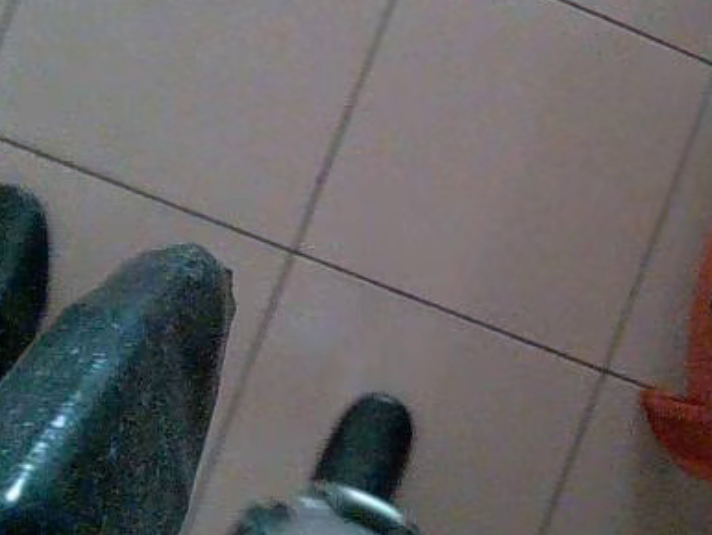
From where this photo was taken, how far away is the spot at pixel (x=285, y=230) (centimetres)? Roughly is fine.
Approx. 67 centimetres.
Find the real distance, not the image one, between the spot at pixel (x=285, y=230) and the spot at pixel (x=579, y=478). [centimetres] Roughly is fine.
Approx. 35 centimetres.
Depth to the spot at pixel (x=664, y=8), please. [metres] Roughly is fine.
Approx. 0.64 metres.
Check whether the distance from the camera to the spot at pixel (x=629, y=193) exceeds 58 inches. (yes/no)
No.
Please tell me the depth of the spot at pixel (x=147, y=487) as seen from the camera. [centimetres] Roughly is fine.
Approx. 7 centimetres.
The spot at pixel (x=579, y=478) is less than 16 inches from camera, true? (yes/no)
No.
